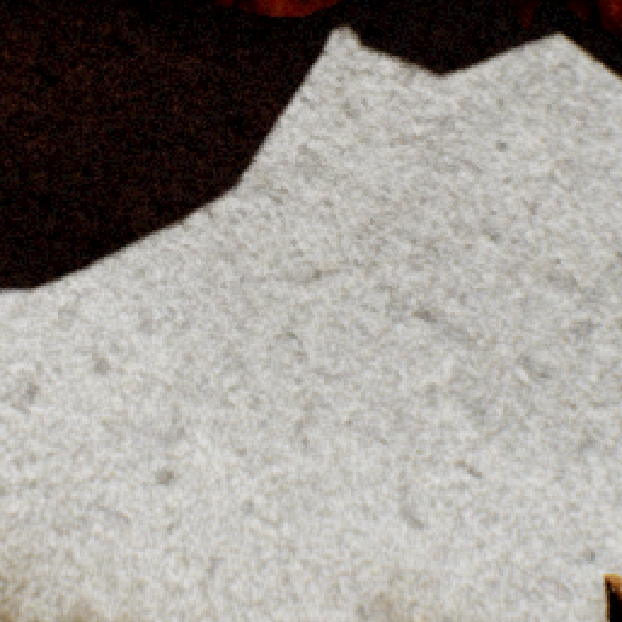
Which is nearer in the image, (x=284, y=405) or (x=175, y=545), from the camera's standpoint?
(x=175, y=545)

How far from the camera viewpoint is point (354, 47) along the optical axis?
31.6 feet

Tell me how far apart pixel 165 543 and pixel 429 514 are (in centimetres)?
287

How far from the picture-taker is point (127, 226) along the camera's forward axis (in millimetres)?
8197

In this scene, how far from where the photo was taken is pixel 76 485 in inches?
284

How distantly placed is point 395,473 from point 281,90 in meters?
4.42

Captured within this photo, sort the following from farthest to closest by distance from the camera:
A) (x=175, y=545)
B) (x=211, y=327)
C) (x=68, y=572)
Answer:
(x=211, y=327) > (x=175, y=545) > (x=68, y=572)

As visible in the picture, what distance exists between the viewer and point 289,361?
8.60m

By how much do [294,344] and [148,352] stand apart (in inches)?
63.8

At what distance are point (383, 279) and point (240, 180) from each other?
201cm

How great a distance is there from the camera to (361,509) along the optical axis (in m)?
8.47

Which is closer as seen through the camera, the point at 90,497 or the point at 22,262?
the point at 90,497

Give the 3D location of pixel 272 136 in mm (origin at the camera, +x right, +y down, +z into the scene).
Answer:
(-471, -2075, 9014)

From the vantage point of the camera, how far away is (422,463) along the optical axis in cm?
900

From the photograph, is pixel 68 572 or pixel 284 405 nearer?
pixel 68 572

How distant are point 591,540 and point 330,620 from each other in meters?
3.50

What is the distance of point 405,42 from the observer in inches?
391

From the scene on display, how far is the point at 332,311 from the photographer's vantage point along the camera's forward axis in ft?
29.4

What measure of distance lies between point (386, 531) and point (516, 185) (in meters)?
4.67

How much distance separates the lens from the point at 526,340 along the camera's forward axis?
10.1 metres

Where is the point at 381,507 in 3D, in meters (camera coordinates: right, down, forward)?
(0.62, 1.87, 8.59)

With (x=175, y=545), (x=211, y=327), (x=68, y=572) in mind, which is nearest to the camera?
(x=68, y=572)

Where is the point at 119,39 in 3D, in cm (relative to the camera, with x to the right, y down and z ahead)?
(-223, -315, 842)
